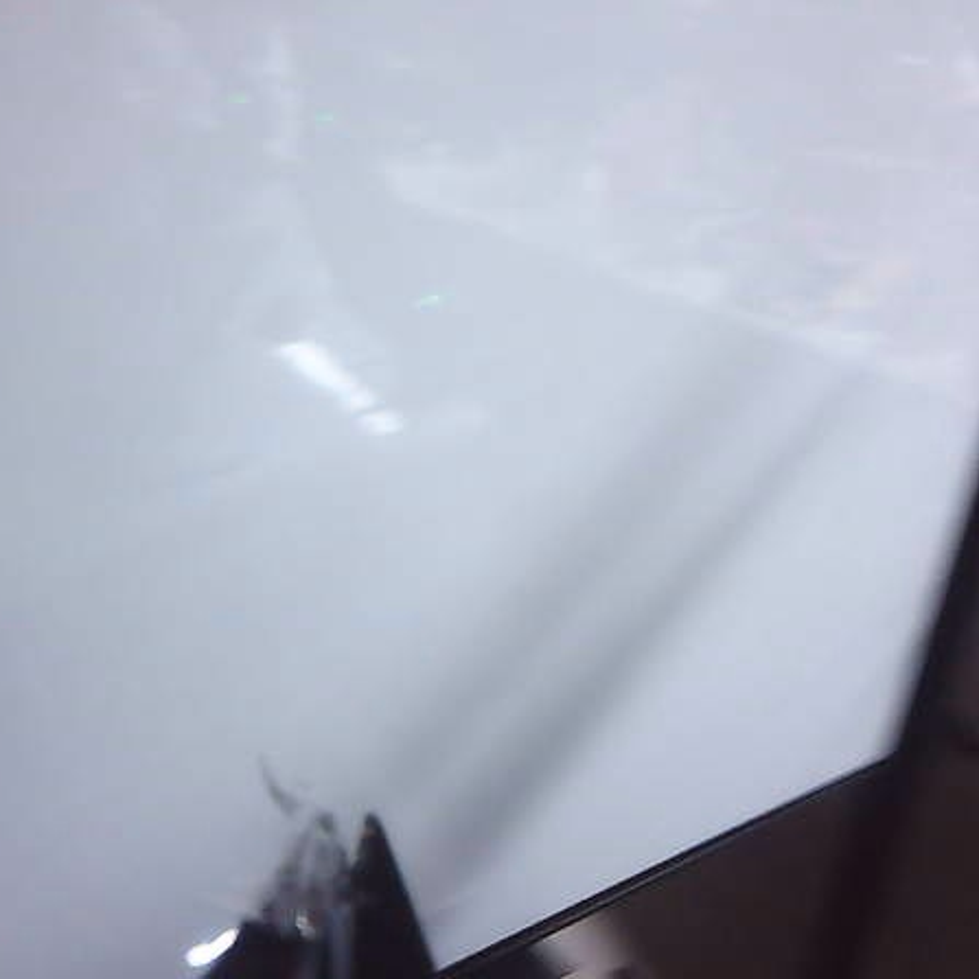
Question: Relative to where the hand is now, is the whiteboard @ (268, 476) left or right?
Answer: left

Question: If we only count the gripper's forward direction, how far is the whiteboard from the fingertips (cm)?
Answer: 27.9 cm

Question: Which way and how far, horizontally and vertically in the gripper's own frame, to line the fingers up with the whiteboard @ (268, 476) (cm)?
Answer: 6.2 cm left, 12.1 cm down

